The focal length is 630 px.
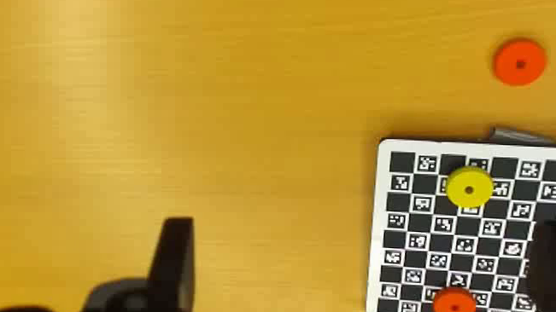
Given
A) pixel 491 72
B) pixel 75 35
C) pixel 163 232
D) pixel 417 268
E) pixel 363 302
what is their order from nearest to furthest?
1. pixel 163 232
2. pixel 491 72
3. pixel 75 35
4. pixel 417 268
5. pixel 363 302

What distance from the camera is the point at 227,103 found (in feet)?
1.80

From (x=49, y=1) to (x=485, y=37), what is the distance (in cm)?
36.1

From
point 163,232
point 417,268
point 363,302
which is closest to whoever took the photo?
point 163,232

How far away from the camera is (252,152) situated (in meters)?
0.57

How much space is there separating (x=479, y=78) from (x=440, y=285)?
19.9cm

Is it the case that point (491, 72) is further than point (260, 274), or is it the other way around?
point (260, 274)

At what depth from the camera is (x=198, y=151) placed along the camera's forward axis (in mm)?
574

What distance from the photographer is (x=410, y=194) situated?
54.6 centimetres

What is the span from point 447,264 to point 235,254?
0.20 meters

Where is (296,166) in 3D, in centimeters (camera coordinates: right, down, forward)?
(1.7, 1.0, 56.7)

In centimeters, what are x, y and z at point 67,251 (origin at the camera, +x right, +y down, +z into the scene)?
(-22.2, 10.1, 64.8)

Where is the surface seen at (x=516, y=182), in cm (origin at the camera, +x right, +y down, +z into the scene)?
(19.5, 2.2, 52.6)

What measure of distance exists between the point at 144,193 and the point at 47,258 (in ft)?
0.48

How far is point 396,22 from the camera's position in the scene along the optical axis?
1.638ft

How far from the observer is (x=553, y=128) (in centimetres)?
52.0

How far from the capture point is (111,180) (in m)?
0.60

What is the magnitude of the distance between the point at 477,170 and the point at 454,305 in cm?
14.4

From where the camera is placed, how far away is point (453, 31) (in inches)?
19.56

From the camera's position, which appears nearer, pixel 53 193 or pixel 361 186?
pixel 361 186

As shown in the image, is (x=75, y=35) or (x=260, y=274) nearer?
(x=75, y=35)

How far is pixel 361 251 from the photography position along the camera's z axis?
1.954 ft

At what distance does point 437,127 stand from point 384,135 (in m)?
0.04
